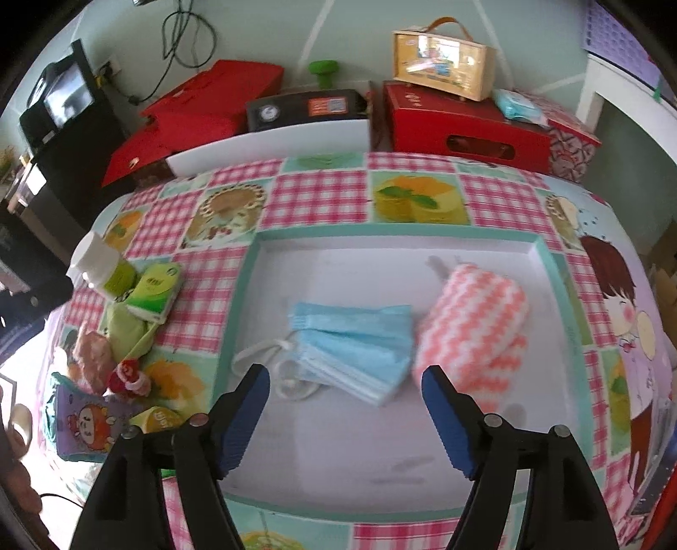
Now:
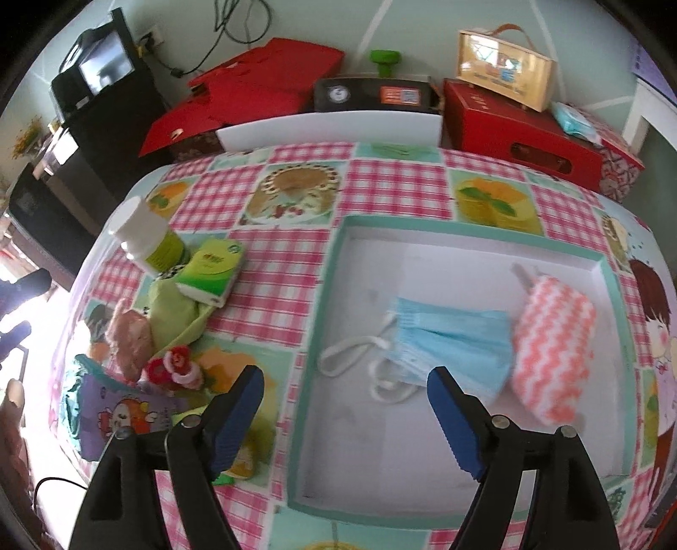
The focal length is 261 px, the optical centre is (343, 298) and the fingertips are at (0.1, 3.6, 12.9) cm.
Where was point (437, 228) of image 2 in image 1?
[348, 232]
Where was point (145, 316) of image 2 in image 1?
[105, 336]
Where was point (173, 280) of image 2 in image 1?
[124, 303]
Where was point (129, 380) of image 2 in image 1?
[95, 391]
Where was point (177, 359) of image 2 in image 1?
[127, 369]
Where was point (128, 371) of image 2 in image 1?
[94, 384]
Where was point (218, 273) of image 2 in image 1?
[158, 294]
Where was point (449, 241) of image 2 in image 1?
[361, 243]
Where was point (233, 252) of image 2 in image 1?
[171, 275]
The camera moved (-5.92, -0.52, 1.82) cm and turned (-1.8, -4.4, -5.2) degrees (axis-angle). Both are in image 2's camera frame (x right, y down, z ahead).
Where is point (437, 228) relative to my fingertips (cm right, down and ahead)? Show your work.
Same point in image 1: (348, 232)
Lens distortion: too large to triangulate
Depth: about 21.2 cm
Right of the camera: about 8.3 cm
Down from the camera: about -6.1 cm
From the fingertips = (right, down, depth) - fingertips = (8.3, -6.1, 21.2) - (0.1, 3.6, 12.9) = (8.2, -9.7, 8.3) cm
Would closing now pinch that exact spot? no
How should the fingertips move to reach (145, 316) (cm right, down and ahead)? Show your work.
Same point in image 1: (105, 336)
Lens distortion: too large to triangulate
Depth: about 19.8 cm
Right of the camera: about -19.1 cm
Down from the camera: about 1.7 cm
From the fingertips = (right, down, depth) - fingertips = (-19.1, 1.7, 19.8) - (0.1, 3.6, 12.9) = (-19.2, -1.9, 6.9) cm
Would closing now pinch that exact spot? no
